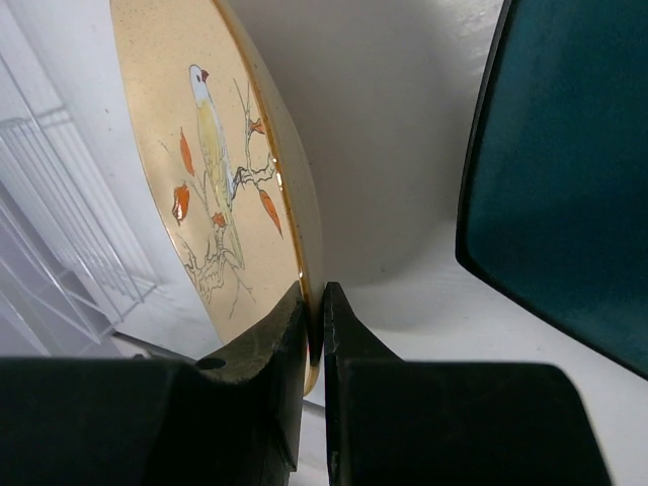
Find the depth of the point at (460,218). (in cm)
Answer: 12.9 centimetres.
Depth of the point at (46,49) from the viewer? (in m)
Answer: 0.306 metres.
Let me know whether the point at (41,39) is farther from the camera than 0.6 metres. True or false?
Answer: False.
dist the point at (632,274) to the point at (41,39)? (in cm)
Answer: 39.8 centimetres.
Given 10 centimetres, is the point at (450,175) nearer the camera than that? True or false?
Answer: False.
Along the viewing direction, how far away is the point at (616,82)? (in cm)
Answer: 8.9 centimetres.
